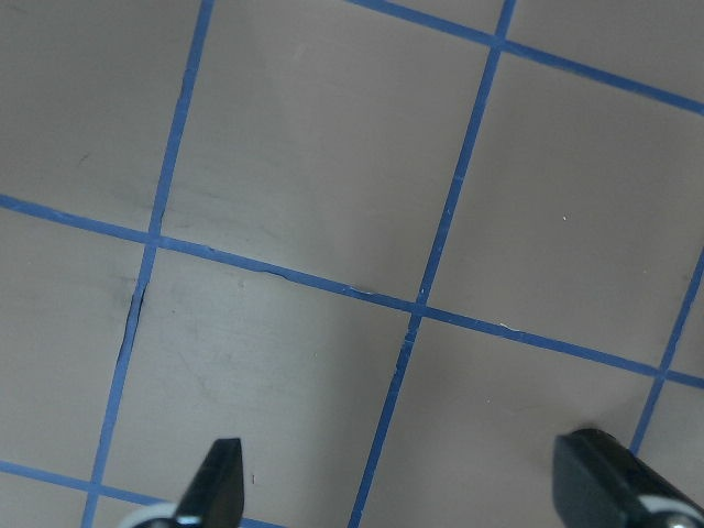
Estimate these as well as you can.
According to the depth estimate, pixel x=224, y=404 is 46 centimetres from the camera.
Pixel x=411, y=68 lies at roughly 43 centimetres from the camera.
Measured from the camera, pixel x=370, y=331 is 46 centimetres away.
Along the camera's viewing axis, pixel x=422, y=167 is 44 centimetres out.
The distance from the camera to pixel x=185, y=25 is 42 centimetres.
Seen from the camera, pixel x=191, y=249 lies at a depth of 44 centimetres.
